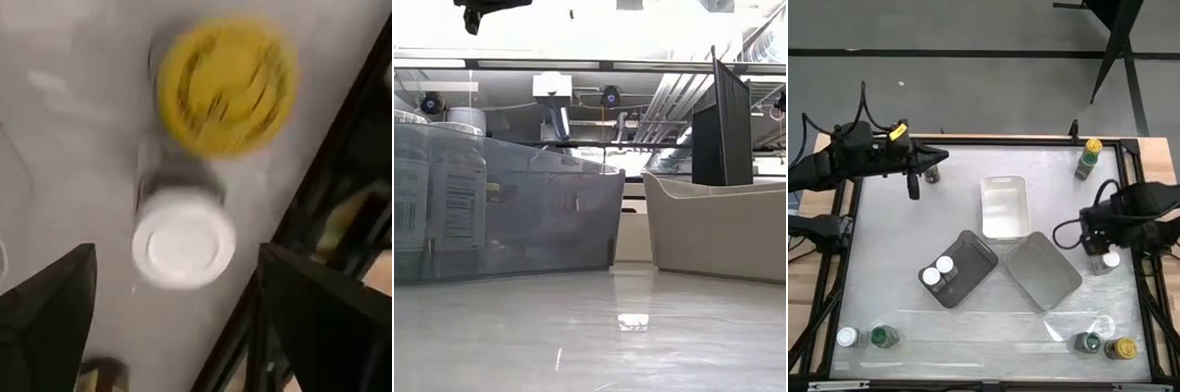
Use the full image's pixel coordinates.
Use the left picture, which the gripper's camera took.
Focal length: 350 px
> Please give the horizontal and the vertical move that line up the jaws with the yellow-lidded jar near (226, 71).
Right 1.6 cm, then up 5.4 cm
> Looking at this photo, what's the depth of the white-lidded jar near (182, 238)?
14.9 cm
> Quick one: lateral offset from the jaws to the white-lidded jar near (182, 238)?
Right 0.4 cm
